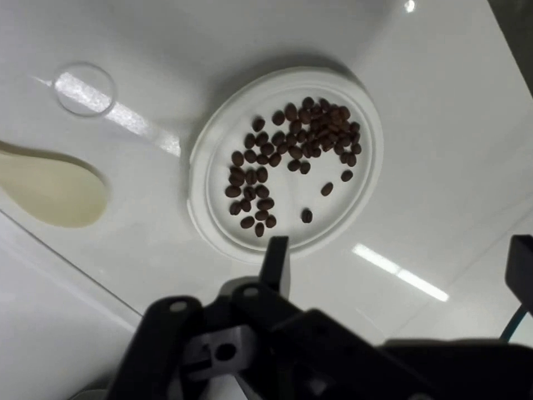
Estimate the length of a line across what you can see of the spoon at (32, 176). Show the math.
Physical span ~ 3.4 cm
Endpoints: (23, 209), (40, 150)
Apparent span = sqrt((40 - 23)**2 + (209 - 150)**2) = 61 px
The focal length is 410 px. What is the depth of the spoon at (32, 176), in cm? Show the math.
Distance = focal length * physical span / apparent span = 410 * 3.4 / 61 = 22.9 cm
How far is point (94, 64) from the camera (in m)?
0.206
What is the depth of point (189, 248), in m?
0.288
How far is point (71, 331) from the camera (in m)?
0.274
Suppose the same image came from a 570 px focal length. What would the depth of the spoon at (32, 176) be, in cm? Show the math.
Distance = focal length * physical span / apparent span = 570 * 3.4 / 61 = 31.8 cm
